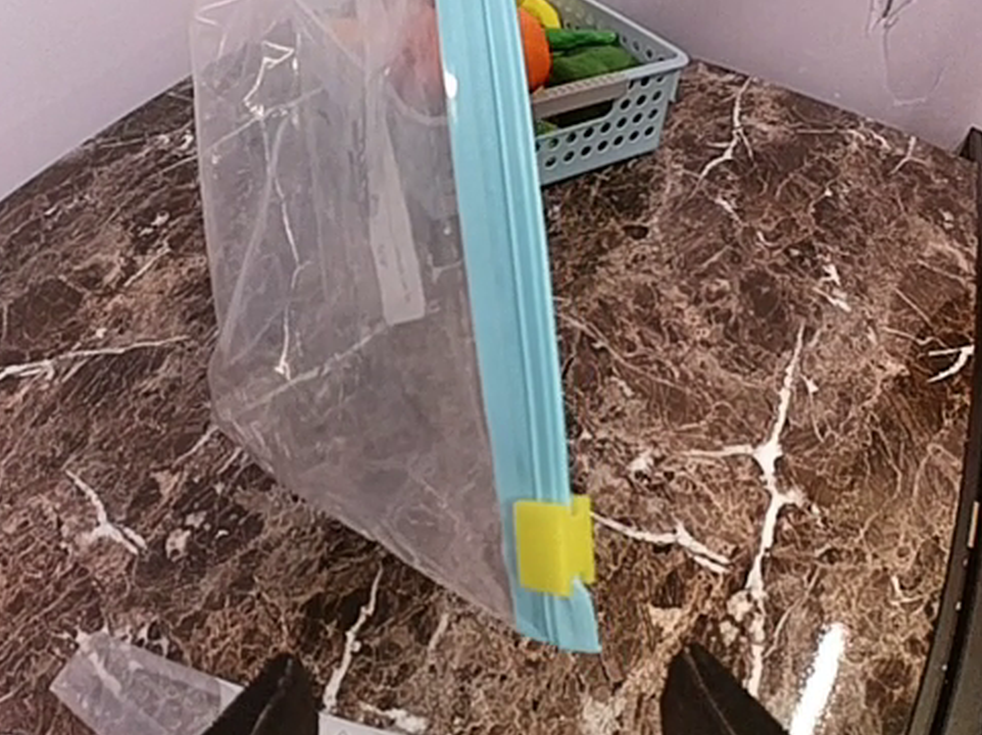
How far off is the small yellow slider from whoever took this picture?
9.8 cm
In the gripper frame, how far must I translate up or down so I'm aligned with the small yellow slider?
Up 1.7 cm
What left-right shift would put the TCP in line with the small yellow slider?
Right 0.9 cm
